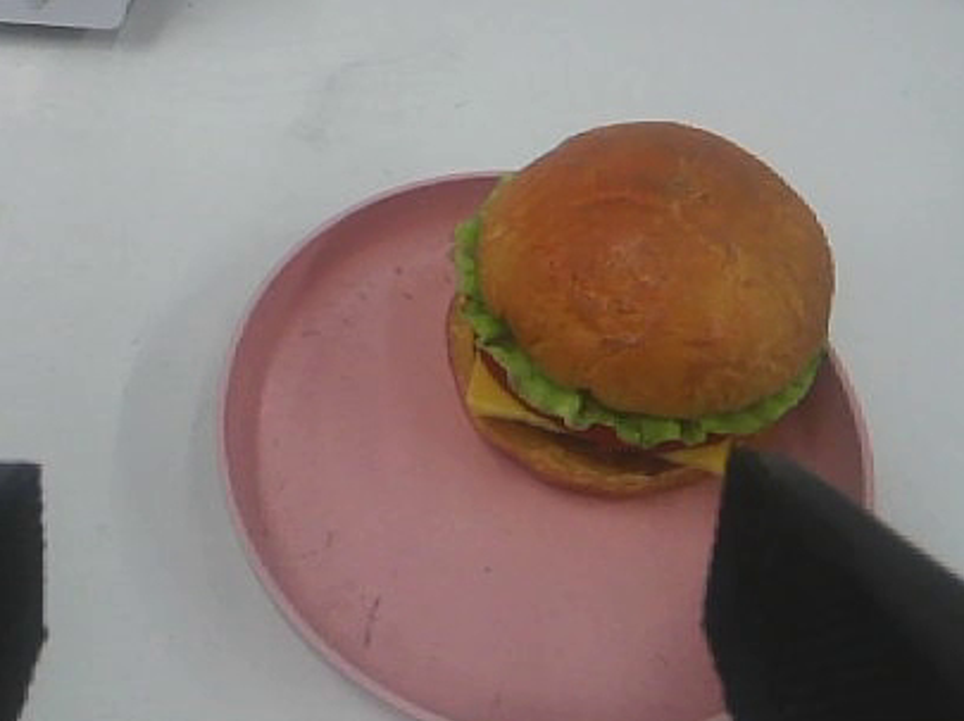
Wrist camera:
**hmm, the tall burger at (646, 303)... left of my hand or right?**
I'd say right.

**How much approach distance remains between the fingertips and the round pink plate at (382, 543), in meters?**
The round pink plate at (382, 543) is 0.215 m ahead.

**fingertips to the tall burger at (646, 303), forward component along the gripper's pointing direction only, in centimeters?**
Estimated 19.8 cm.

